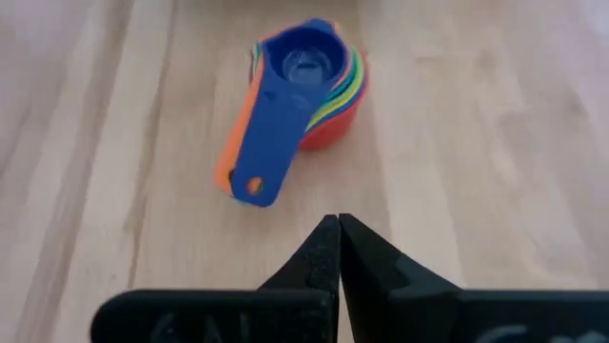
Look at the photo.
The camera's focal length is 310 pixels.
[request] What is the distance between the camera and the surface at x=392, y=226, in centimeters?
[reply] 23.0 cm
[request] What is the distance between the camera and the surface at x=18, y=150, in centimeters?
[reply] 25.0 cm
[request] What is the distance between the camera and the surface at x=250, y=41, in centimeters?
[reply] 29.6 cm
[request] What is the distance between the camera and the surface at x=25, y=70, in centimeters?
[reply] 28.0 cm
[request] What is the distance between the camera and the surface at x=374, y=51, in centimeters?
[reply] 29.3 cm
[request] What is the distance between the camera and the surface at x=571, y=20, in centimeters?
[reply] 31.0 cm
